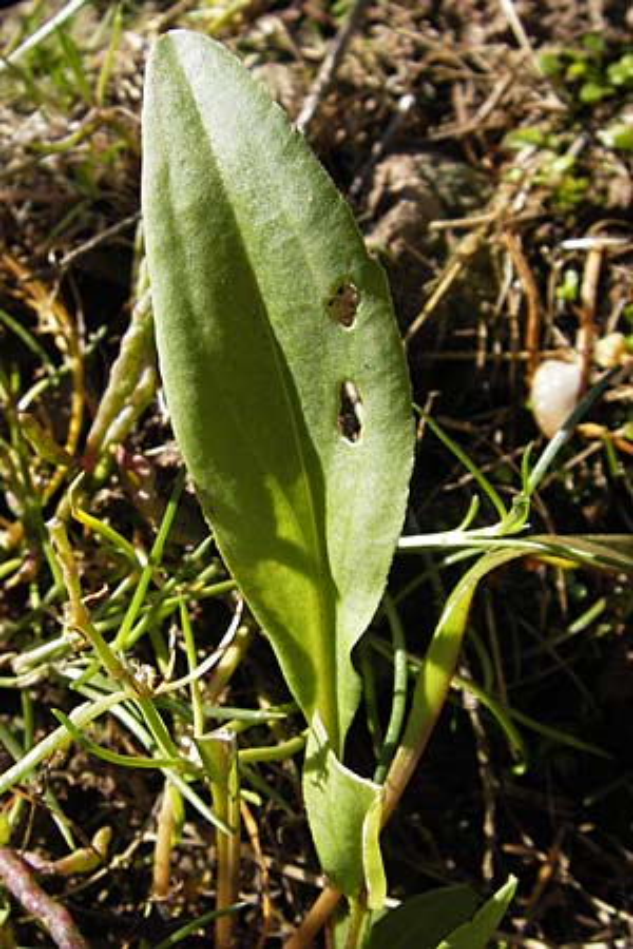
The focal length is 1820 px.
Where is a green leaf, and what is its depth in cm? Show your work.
Pixel: (277, 361)
Opposite edges: (201, 39), (340, 747)
Size in pixels = √((340 − 201)² + (747 − 39)²) = 722 px
Physical size ≈ 6.7 cm
Distance = focal length × physical size / size in pixels = 1820 × 6.7 / 722 = 16.9 cm
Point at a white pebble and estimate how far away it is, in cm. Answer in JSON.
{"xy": [555, 393], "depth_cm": 20.5}
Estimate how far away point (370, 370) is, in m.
0.169
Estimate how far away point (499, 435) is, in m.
0.208
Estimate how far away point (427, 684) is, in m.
0.174
